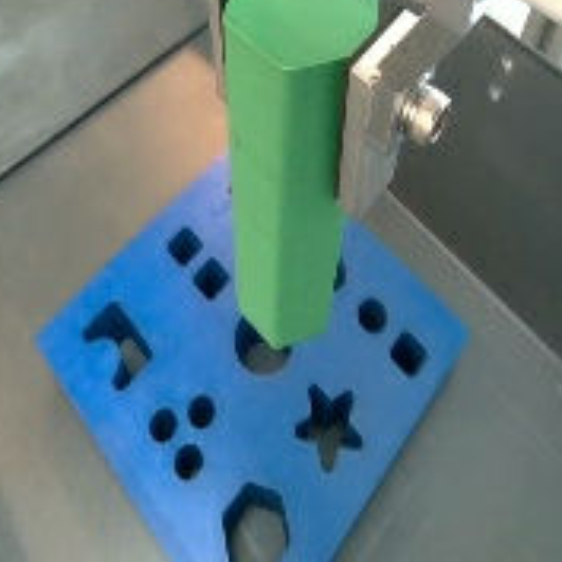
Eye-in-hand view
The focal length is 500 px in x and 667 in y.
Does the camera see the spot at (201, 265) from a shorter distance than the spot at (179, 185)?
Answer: Yes.
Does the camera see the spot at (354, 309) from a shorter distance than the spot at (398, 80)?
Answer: No.
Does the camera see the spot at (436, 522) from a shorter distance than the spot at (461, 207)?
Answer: Yes.
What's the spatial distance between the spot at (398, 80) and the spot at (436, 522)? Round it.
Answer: 32 cm.
